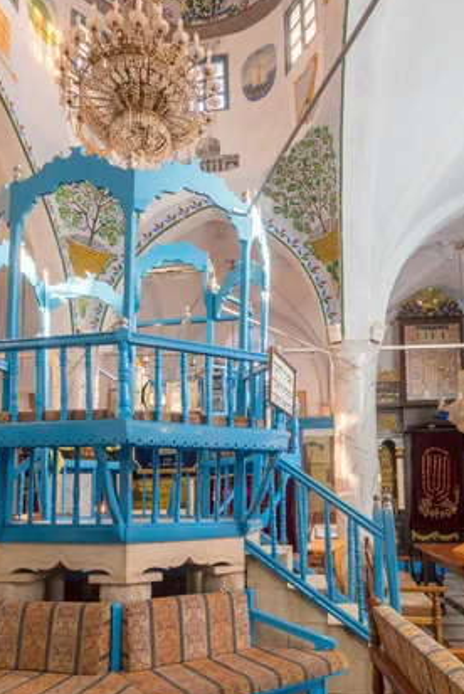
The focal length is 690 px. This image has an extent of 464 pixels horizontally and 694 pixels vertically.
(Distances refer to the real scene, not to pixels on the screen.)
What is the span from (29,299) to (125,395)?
9.93 m

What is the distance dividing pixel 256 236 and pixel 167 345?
1.94m

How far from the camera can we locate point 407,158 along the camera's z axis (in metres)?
10.5

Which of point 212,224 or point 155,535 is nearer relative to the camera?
point 155,535

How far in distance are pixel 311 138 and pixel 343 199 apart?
1.07 metres

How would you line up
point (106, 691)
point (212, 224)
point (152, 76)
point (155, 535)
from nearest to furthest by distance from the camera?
1. point (106, 691)
2. point (155, 535)
3. point (152, 76)
4. point (212, 224)

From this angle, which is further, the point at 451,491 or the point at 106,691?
the point at 451,491

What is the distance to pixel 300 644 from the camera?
4.69 meters

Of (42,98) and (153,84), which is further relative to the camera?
(42,98)

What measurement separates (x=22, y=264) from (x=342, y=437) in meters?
5.91

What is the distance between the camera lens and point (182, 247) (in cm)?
685

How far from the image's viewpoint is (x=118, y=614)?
387 centimetres

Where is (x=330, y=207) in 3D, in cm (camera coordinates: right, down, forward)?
(149, -213, 1074)

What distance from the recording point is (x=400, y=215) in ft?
35.3

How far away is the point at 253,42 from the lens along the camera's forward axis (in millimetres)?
12193

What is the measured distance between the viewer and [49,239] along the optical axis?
10.3 m

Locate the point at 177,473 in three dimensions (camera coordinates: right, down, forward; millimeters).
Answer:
(-359, 828, 4490)

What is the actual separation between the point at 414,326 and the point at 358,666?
12.6 metres

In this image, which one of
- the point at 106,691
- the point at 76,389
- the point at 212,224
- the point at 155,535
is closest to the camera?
the point at 106,691

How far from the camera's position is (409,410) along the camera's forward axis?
53.0 ft

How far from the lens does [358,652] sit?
4.73 meters

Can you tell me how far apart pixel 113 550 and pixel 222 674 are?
3.03 ft

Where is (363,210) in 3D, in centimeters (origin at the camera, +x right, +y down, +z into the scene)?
(196, -202, 1051)
